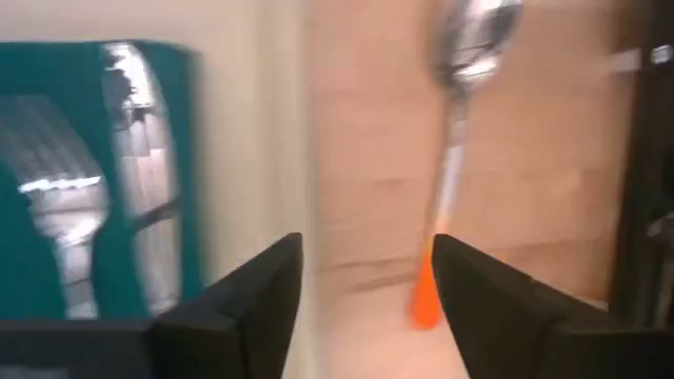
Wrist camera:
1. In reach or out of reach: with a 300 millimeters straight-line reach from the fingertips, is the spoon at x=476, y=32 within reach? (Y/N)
Y.
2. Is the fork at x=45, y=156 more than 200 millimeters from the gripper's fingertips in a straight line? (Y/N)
N.
